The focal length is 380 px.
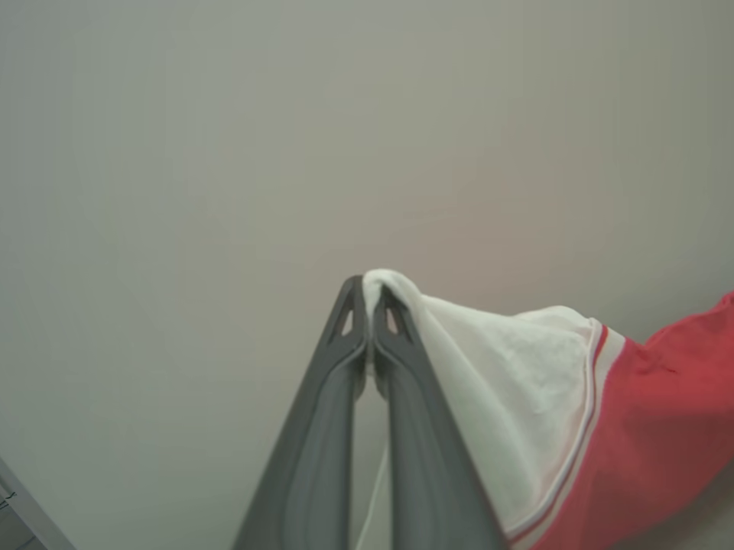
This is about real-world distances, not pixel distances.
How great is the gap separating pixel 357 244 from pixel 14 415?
403mm

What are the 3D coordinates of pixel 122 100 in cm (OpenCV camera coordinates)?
(-21.7, -15.6, 31.4)

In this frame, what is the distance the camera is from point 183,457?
426mm

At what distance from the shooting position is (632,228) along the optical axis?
0.507 m

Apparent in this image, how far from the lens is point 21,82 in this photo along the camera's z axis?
0.290 meters

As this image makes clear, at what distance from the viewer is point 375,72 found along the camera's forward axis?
0.363 m

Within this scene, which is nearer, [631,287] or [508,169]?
[508,169]

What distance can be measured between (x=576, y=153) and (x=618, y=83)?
9.8 centimetres

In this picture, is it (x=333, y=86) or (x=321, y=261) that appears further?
(x=321, y=261)

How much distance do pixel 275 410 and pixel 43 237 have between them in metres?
0.296

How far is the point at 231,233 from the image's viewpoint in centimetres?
37.0

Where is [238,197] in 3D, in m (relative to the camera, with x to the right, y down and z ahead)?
(-0.126, -0.078, 0.362)

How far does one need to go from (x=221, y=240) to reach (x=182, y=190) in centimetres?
5.9

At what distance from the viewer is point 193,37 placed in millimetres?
313

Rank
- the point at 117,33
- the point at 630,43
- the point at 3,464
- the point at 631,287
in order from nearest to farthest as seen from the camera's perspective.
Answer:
the point at 117,33, the point at 3,464, the point at 630,43, the point at 631,287

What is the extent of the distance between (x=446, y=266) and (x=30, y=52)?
447mm

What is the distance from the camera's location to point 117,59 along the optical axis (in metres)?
0.304

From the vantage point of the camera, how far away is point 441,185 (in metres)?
0.415

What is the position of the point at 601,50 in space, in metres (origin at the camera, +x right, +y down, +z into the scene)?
(0.274, -0.263, 0.425)

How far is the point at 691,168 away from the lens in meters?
0.510

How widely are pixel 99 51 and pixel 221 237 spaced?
0.624ft

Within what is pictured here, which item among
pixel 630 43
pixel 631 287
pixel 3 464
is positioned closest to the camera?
pixel 3 464
